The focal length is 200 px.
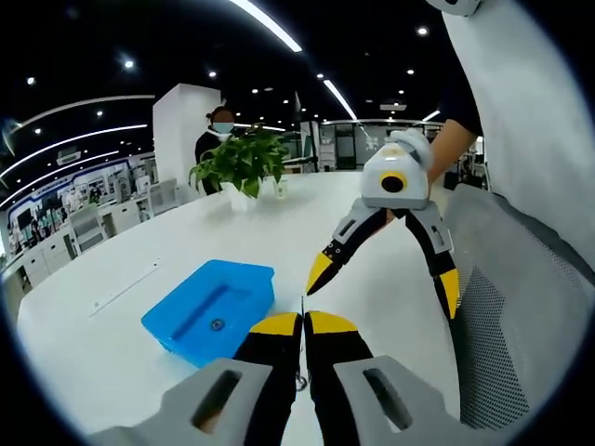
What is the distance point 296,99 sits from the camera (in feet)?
5.62

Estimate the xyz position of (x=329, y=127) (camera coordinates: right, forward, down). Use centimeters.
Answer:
(85.1, 545.9, -293.7)

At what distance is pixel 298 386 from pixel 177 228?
2.332 ft

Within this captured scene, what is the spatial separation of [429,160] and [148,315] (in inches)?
14.65

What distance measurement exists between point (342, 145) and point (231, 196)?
212.76 inches

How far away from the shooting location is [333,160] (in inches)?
224.07

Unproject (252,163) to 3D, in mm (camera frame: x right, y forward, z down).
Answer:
(-172, 651, -210)

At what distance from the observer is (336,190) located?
1018 millimetres

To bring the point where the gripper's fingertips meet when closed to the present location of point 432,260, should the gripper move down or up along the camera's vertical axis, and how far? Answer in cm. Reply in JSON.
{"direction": "up", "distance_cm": 2.2}

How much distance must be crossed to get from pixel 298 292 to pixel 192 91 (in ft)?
12.28

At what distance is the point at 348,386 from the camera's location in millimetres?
43

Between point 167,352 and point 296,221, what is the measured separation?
49.0 cm

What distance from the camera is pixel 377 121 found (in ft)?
16.17

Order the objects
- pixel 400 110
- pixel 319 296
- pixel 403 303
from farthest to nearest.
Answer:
1. pixel 400 110
2. pixel 319 296
3. pixel 403 303

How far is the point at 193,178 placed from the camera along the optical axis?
68.2 centimetres

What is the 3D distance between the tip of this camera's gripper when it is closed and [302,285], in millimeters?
197

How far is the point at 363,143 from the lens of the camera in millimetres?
5260

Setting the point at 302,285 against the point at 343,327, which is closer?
the point at 343,327

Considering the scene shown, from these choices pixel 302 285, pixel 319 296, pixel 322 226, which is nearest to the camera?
pixel 319 296

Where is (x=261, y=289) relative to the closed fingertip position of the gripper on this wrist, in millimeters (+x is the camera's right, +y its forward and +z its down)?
(-55, 123, 26)

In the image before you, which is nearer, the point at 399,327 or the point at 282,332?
the point at 282,332

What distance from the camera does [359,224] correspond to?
221mm

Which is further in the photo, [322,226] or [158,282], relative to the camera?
[322,226]

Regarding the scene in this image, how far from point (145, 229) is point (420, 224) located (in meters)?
0.95

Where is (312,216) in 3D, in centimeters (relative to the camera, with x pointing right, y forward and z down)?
(3.6, 63.0, -2.2)

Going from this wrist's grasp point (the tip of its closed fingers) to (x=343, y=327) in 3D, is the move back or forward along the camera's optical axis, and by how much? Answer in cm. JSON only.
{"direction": "back", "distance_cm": 3.2}

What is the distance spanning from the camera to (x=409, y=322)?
7.92 inches
